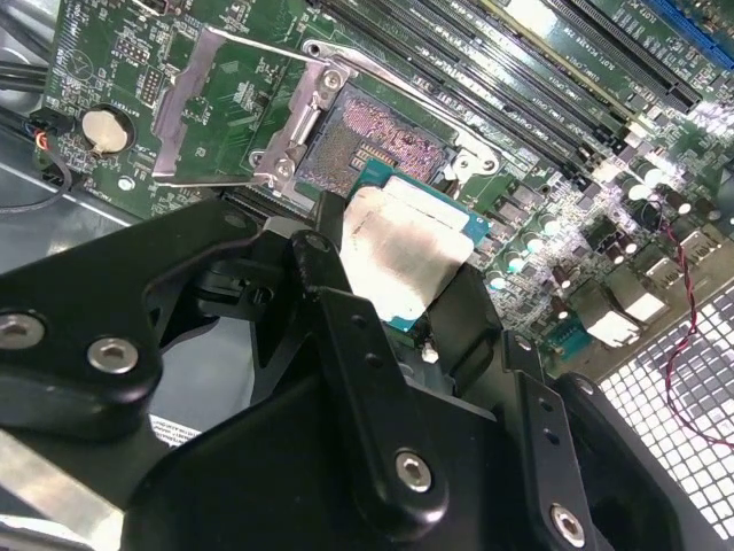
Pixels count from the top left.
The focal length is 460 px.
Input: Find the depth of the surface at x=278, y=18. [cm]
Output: About 18.4 centimeters.
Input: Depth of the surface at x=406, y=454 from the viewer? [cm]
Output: About 6.6 centimeters.
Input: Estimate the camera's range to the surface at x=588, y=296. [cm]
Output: About 24.7 centimeters.
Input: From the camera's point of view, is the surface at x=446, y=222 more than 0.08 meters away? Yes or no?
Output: Yes.
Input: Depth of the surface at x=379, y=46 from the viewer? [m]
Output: About 0.187 meters.
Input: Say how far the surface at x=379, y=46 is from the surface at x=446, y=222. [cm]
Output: About 9.0 centimeters.
